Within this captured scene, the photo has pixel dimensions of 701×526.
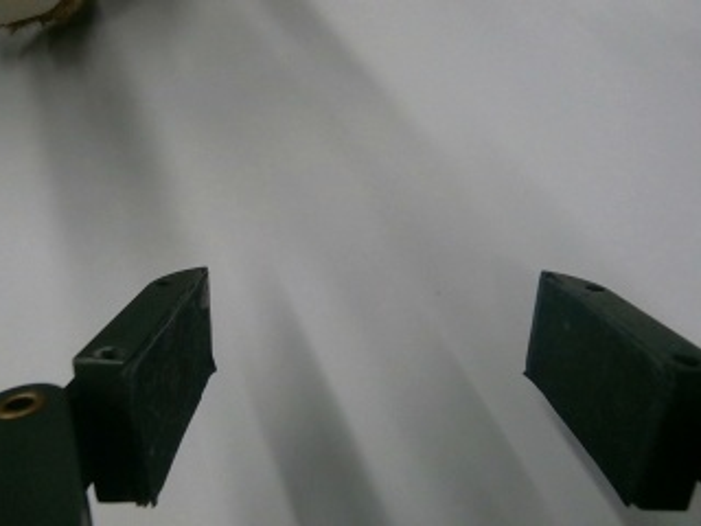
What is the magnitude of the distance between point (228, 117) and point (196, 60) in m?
0.043

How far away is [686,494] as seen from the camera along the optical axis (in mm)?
69

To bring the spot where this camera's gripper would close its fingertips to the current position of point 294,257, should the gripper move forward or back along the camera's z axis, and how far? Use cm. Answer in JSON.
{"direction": "forward", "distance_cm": 3.6}

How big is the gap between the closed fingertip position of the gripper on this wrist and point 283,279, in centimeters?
4.0

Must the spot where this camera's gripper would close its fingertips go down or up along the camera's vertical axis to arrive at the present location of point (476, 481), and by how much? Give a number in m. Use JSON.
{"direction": "down", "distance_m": 0.042}

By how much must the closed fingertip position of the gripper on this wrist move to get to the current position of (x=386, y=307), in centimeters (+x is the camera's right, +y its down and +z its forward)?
(0.8, 0.4, 2.4)

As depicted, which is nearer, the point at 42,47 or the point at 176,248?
the point at 176,248

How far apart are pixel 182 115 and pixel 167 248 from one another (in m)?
0.064

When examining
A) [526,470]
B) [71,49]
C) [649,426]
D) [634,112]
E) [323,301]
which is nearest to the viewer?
[649,426]

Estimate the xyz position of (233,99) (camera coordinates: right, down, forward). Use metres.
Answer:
(-0.048, -0.066, 0.189)

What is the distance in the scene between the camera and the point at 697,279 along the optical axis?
0.431ft

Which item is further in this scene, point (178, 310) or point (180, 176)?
point (180, 176)

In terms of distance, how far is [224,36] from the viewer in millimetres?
212

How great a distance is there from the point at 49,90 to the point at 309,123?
12.8 centimetres

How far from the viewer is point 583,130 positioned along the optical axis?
0.161 m

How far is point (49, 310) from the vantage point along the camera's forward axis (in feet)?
0.491

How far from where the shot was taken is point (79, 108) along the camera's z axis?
199 mm

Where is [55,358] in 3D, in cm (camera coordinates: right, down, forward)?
(-9.1, 2.9, 14.0)

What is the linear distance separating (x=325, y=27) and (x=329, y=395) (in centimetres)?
15.9

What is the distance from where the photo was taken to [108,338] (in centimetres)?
6.8

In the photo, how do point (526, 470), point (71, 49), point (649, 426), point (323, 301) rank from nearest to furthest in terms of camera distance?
point (649, 426) → point (526, 470) → point (323, 301) → point (71, 49)

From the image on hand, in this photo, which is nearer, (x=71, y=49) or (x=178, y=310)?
(x=178, y=310)

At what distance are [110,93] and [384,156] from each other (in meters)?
0.128

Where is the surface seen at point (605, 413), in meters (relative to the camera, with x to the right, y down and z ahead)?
(0.040, 0.024, 0.076)

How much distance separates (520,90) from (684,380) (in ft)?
0.441

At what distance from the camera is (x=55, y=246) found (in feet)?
0.532

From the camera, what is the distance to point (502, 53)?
184 mm
